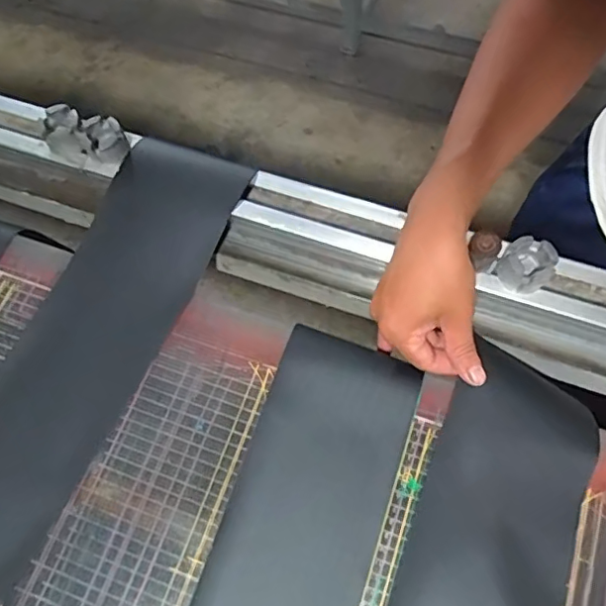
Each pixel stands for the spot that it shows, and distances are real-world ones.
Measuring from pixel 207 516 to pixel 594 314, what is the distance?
1.131 feet

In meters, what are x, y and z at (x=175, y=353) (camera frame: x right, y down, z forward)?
(-0.108, 0.043, 0.471)

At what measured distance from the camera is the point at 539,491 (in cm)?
41.8

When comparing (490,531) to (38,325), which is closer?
(490,531)

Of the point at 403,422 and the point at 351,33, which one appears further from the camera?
the point at 351,33

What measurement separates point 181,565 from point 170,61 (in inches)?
58.29

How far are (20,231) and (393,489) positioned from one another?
0.41m

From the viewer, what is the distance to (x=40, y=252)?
51.8cm

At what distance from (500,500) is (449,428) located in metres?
0.06

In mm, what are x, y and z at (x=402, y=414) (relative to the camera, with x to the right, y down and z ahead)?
(81, 91, 453)

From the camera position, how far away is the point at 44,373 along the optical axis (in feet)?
1.55

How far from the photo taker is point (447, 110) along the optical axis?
147.8cm

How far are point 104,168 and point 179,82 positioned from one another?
114.0cm

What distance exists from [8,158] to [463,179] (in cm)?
43.7

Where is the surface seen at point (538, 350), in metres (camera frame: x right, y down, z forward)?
(0.198, 0.040, 0.465)

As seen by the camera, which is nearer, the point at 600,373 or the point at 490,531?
the point at 490,531

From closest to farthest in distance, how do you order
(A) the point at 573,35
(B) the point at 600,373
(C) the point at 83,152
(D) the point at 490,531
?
(A) the point at 573,35 < (D) the point at 490,531 < (B) the point at 600,373 < (C) the point at 83,152

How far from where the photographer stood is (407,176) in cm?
143.2

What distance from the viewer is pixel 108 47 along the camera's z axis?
1610 mm

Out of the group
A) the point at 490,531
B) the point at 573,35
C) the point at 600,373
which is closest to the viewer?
the point at 573,35

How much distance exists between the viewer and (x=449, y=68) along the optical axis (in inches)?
59.16

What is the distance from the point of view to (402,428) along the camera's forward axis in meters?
0.45

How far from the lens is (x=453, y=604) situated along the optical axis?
0.40 meters
